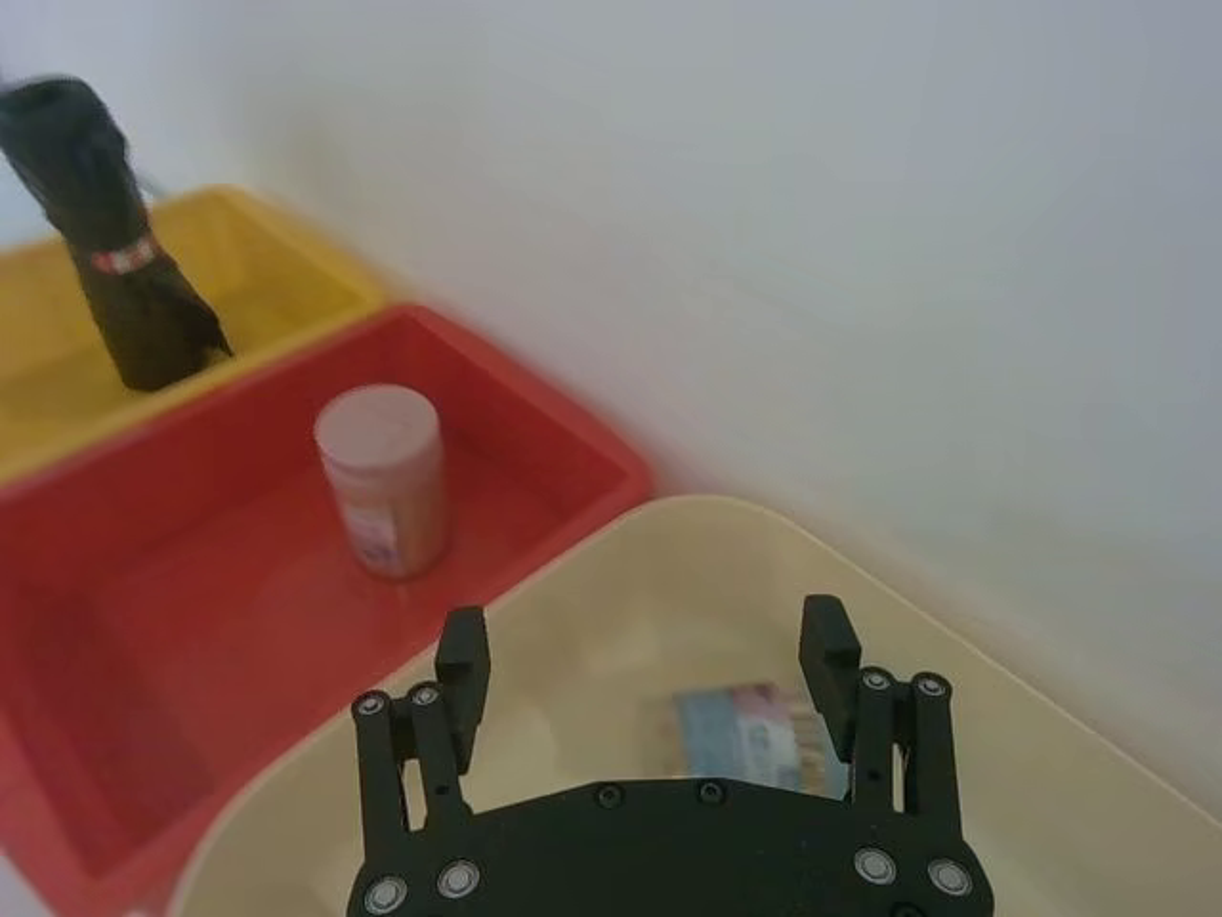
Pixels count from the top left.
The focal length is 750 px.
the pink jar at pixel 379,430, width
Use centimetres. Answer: 4 cm
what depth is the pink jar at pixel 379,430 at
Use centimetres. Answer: 31 cm
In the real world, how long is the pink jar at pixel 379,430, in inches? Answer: 3 in
